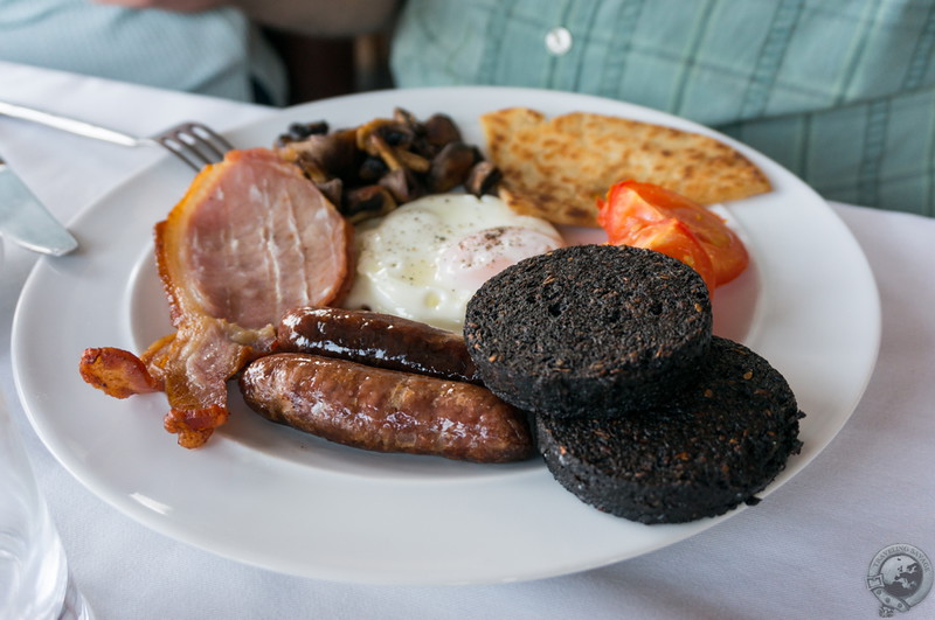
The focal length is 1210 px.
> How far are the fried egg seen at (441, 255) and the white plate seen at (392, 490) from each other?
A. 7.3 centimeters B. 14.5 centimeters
B.
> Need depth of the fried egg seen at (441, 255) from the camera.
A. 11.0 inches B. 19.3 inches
B.
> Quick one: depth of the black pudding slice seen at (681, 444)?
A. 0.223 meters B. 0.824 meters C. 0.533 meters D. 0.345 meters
D.
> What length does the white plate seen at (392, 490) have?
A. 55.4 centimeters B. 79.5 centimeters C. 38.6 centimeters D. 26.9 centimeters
D.
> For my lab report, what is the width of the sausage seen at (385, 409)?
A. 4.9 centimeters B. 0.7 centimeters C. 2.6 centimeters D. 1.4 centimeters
C.
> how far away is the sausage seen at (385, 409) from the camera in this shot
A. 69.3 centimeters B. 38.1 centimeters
B.
